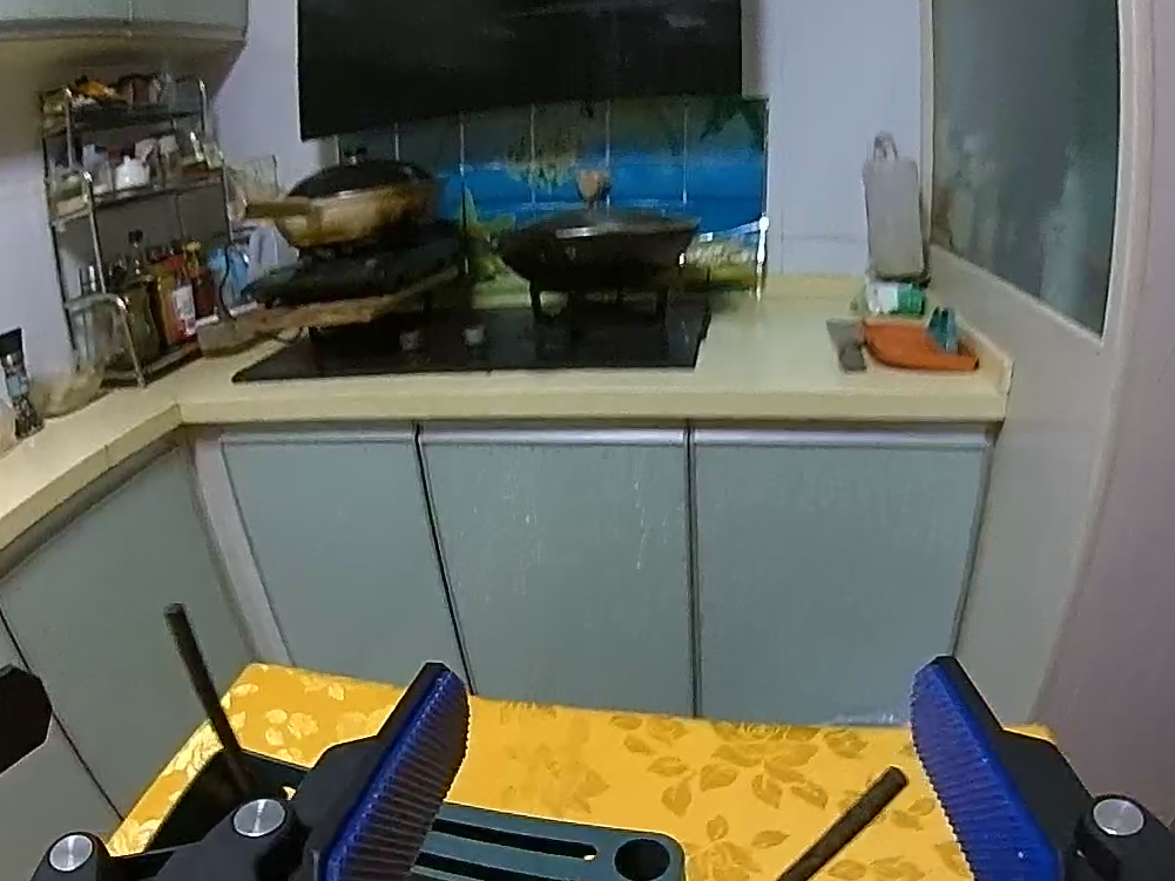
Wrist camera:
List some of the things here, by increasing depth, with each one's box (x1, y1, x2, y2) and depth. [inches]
- black chopstick: [164, 603, 265, 801]; 7.3 in
- orange cutting board: [862, 320, 980, 372]; 36.6 in
- black wok: [494, 208, 700, 293]; 37.0 in
- black gas stove: [234, 293, 709, 382]; 42.5 in

